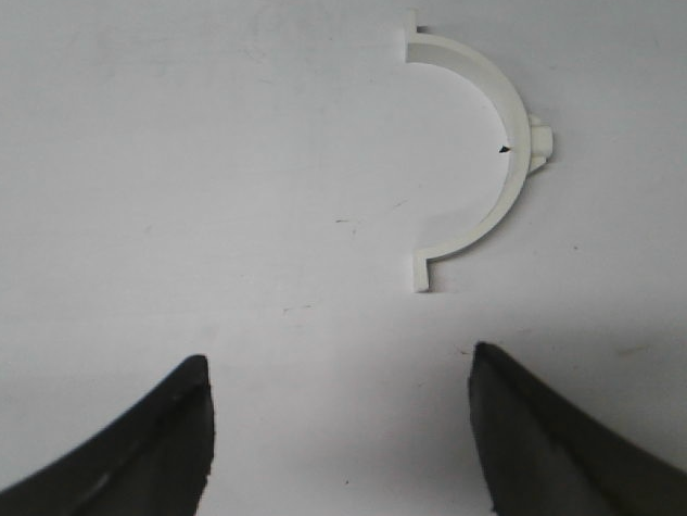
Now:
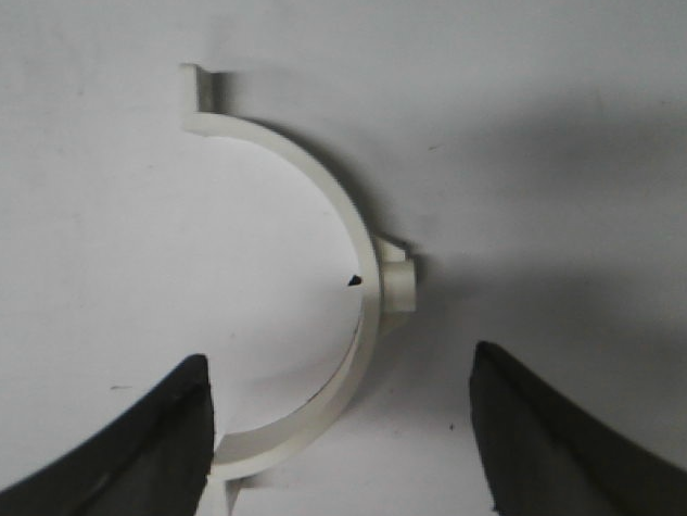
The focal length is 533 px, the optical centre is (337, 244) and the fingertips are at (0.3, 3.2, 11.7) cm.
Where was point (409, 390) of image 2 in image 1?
[543, 222]
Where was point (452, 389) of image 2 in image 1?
[574, 220]
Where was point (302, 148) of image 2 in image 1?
[481, 54]
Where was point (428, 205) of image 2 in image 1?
[554, 101]
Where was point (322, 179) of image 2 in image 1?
[492, 73]
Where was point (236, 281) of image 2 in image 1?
[423, 152]
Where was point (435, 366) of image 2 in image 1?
[562, 205]
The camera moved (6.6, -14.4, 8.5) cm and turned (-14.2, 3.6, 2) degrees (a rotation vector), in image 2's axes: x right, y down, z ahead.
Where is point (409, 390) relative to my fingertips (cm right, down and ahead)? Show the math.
In image 1: (543, 222)
Lens distortion: small
With the camera's turn undone = (543, 222) rotated by (14.2, -3.6, -2) degrees = (510, 81)
Shift in y = 81 - 390 = -309 px
Pixels from centre = 81 - 244 = -163 px
Depth = (focal length * move down - pixels from centre * move ahead) / shift = (533 * (-14.4) - (-163) * 8.5) / (-309) = (-7675.2 - (-1385.5)) / (-309) = -6289.7 / (-309) = 20.4 cm
Right of the camera = (x - centre x) * depth / focal length = (409 - 337) * 20.4 / 533 = 2.8 cm
Down from the camera = (y - centre y) * depth / focal length = (390 - 244) * 20.4 / 533 = 5.6 cm
From the fingertips = (right, down, depth) - fingertips = (2.8, 5.6, 20.4) - (0.3, 3.2, 11.7) = (2.5, 2.4, 8.7) cm
Between the fingers? no
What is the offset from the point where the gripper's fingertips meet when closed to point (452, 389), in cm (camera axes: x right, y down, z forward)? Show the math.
In image 1: (574, 220)
Lens distortion: small
With the camera's turn undone = (574, 220) rotated by (14.2, -3.6, -2) degrees = (541, 78)
Shift in y = 78 - 389 = -311 px
Pixels from centre = 78 - 244 = -166 px
Depth = (focal length * move down - pixels from centre * move ahead) / shift = (533 * (-14.4) - (-166) * 8.5) / (-311) = (-7675.2 - (-1411)) / (-311) = -6264.2 / (-311) = 20.1 cm
Right of the camera = (x - centre x) * depth / focal length = (452 - 337) * 20.1 / 533 = 4.3 cm
Down from the camera = (y - centre y) * depth / focal length = (389 - 244) * 20.1 / 533 = 5.5 cm
From the fingertips = (right, down, depth) - fingertips = (4.3, 5.5, 20.1) - (0.3, 3.2, 11.7) = (4.0, 2.3, 8.4) cm
Between the fingers? no
